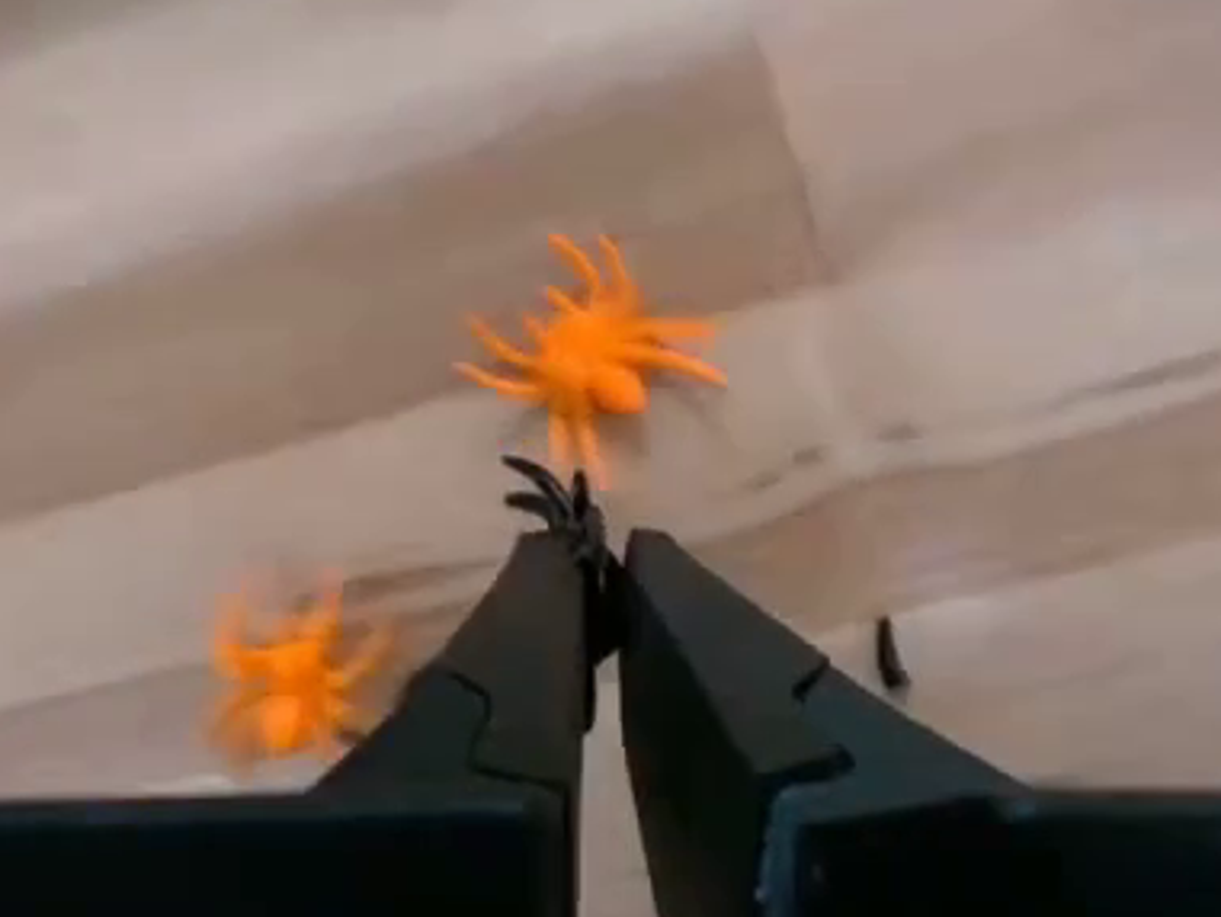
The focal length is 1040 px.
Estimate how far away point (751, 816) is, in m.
0.061
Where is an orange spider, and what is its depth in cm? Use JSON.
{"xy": [286, 716], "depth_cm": 14.5}
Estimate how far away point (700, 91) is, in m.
0.140
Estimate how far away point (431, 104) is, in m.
0.148
